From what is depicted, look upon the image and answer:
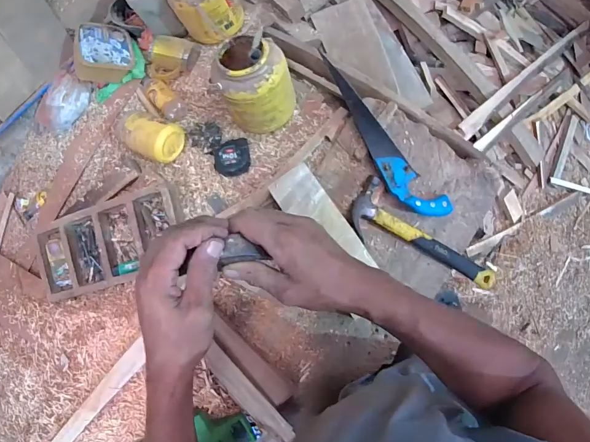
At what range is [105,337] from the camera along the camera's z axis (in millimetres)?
744

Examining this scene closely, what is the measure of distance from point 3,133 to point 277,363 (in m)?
0.983

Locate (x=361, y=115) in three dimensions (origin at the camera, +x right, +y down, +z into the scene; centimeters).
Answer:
(14.4, -22.3, 77.1)

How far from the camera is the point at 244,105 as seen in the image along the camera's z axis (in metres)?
0.719

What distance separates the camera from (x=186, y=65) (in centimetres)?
89.2

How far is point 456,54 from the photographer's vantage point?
1033 millimetres

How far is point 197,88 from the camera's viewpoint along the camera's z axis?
902 mm

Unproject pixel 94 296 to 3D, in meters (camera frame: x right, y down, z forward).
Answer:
(-0.442, 0.168, 0.738)

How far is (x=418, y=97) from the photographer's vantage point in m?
1.092

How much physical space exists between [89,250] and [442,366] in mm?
744

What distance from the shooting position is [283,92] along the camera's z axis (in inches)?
29.20

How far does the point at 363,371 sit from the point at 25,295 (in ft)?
2.775

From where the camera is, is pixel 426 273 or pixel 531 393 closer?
pixel 531 393

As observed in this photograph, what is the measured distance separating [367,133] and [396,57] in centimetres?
49.1

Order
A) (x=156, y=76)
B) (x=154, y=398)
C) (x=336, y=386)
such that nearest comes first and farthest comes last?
(x=154, y=398) → (x=336, y=386) → (x=156, y=76)

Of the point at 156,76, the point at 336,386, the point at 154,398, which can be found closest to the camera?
the point at 154,398

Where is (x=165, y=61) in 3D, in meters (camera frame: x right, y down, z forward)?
(-0.318, -0.409, 0.853)

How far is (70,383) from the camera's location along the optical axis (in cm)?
71.2

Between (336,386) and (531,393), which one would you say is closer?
(531,393)

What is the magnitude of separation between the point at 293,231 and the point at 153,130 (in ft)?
1.788

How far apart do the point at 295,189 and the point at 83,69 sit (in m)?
0.656

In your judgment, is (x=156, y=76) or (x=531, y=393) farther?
(x=156, y=76)

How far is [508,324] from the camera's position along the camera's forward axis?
126.7 centimetres
